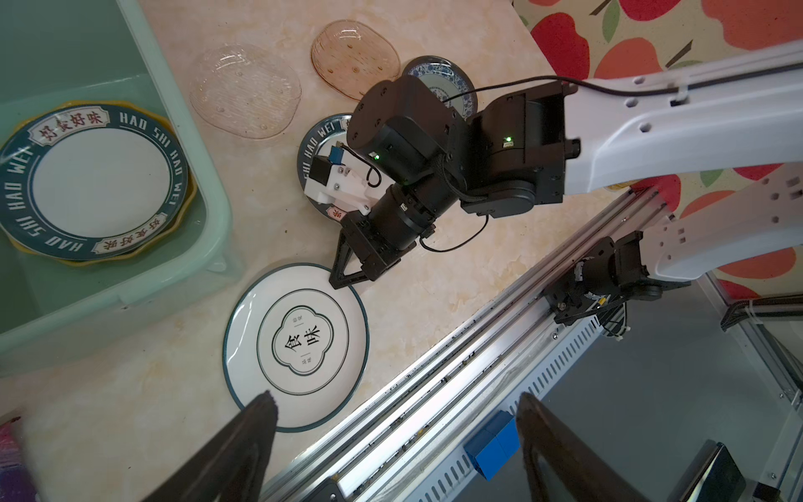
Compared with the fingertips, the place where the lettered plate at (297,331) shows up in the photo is higher.
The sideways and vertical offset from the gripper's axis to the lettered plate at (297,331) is 0.125 m left and 0.171 m down.
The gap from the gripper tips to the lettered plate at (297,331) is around 0.306 m.
